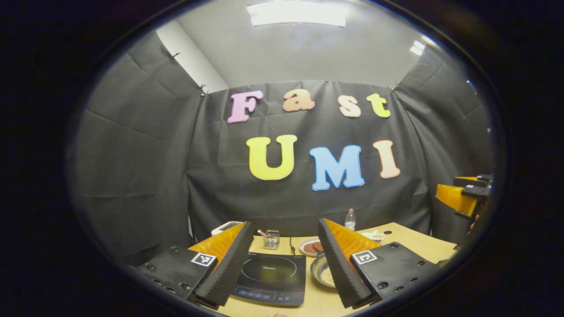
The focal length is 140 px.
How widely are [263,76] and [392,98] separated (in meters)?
2.40

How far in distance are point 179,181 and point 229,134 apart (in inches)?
22.71

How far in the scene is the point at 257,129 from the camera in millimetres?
1028

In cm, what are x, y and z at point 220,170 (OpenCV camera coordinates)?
(-44.2, 7.7, 95.0)

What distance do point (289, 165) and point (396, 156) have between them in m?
0.85

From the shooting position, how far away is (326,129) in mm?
985

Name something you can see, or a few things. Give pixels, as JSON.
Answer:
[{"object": "black induction cooktop", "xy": [270, 274]}, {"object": "pot", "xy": [324, 274]}]

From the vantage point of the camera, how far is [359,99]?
3.377 feet

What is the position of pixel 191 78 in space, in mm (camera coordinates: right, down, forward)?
(-964, -1000, 1001)

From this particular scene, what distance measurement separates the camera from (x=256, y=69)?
2.17 m

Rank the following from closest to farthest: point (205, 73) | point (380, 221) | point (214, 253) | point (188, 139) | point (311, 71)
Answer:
point (214, 253) < point (380, 221) < point (188, 139) < point (205, 73) < point (311, 71)

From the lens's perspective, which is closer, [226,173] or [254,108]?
[226,173]

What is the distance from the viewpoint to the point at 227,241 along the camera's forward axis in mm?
99

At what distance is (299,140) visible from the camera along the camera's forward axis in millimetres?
980

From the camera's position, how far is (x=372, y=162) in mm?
868

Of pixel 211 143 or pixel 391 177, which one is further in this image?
pixel 211 143

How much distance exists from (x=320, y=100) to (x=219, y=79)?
2285 millimetres

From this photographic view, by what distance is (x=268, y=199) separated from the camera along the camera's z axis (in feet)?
2.96
